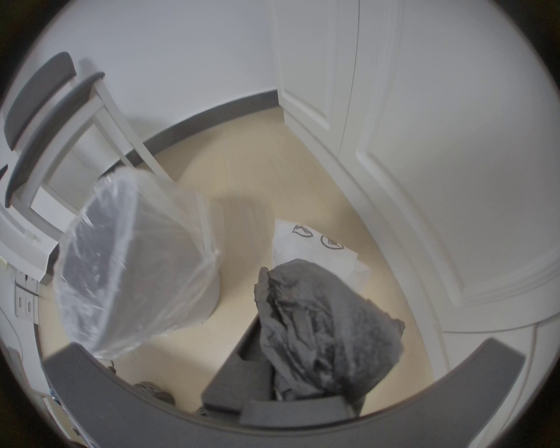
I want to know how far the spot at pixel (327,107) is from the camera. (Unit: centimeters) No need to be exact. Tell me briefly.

Approximately 27 cm.

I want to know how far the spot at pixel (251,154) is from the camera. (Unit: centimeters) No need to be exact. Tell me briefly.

Approximately 50 cm.

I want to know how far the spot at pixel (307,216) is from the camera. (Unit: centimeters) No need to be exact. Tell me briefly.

Approximately 36 cm.

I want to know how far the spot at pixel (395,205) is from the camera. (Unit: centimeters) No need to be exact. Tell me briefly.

Approximately 20 cm.

